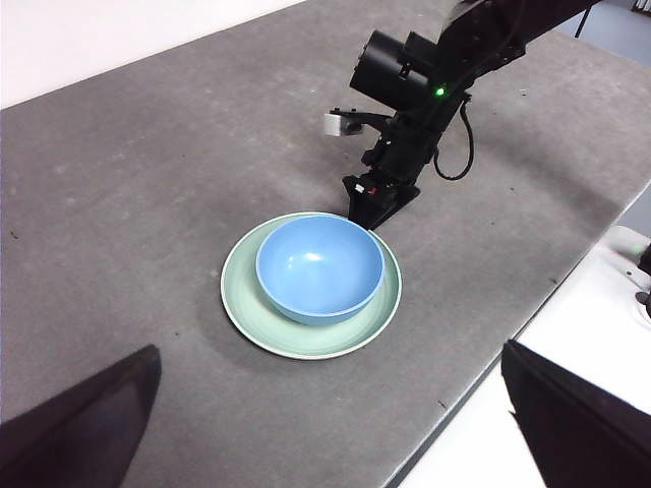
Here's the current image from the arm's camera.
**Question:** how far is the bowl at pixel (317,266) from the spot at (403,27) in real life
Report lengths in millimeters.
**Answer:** 659

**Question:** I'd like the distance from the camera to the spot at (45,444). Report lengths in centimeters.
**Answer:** 8

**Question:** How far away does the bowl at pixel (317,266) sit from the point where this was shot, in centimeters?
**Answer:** 55

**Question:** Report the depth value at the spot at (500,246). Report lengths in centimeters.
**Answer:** 59

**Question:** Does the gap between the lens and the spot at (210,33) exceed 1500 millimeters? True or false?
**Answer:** false

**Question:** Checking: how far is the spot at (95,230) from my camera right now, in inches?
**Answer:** 23

